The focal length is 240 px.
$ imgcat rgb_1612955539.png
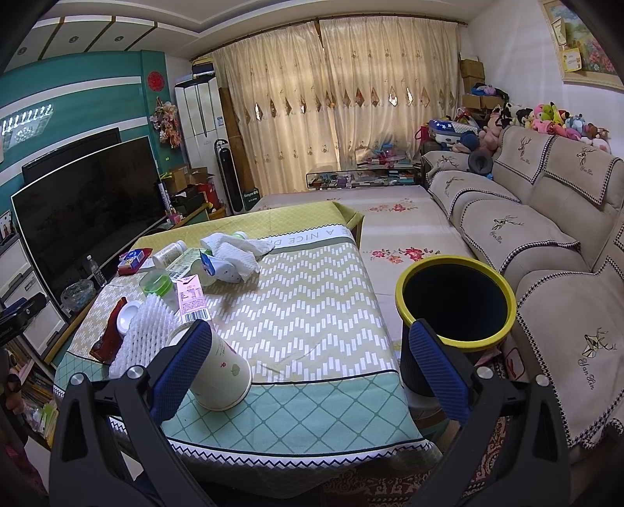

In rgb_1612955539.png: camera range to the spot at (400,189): 228.3 centimetres
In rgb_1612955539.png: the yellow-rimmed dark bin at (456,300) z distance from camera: 46.1 centimetres
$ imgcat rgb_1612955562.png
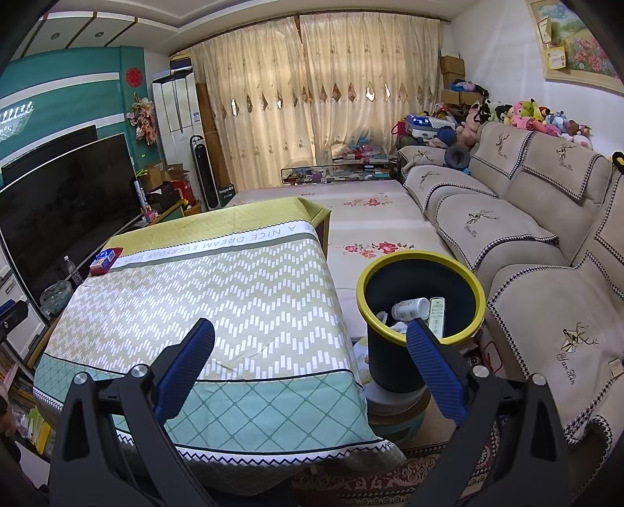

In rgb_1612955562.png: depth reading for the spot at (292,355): 25.6 centimetres
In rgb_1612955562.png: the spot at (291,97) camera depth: 243.4 centimetres
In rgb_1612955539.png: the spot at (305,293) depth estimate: 36.3 centimetres
